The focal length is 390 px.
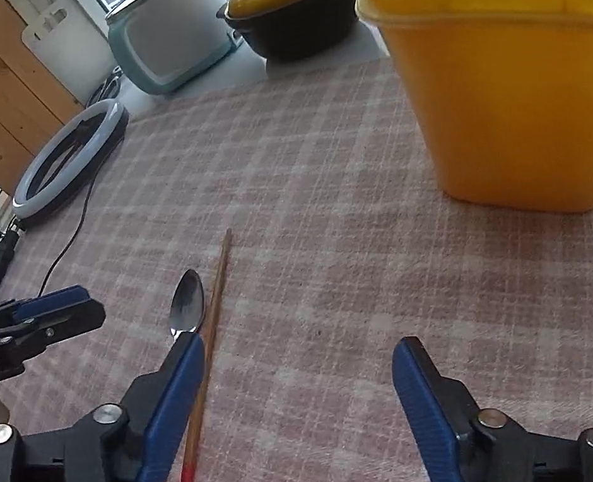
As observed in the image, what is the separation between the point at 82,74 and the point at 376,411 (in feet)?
2.685

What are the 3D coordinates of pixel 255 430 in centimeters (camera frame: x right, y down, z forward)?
(-2.4, 11.0, 20.5)

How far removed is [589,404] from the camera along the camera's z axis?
13.6 centimetres

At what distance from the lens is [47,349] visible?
1.073 ft

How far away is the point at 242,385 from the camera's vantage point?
0.739 ft

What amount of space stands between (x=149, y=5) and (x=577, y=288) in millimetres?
542

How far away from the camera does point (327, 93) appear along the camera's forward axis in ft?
1.163

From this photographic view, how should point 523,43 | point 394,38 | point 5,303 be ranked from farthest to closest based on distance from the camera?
point 5,303
point 394,38
point 523,43

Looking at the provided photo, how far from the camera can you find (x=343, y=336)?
0.217m

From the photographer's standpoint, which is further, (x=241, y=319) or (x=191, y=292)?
(x=191, y=292)

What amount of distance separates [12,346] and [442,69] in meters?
0.239

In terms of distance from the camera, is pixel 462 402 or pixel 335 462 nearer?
pixel 462 402

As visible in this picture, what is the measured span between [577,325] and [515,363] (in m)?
0.040

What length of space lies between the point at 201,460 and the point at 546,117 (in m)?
0.262

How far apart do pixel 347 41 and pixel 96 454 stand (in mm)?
447

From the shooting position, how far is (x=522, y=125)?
0.495 feet

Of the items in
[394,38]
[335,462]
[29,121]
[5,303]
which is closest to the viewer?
[394,38]

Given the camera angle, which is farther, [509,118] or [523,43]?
[509,118]

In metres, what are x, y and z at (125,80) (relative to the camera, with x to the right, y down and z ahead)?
(-0.348, -0.327, 0.689)

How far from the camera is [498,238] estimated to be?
0.680 ft

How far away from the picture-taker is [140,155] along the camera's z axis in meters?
0.450

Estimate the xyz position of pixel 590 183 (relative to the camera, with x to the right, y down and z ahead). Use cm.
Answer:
(16.0, -3.1, 16.5)

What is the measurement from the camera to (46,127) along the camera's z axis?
61.7 cm
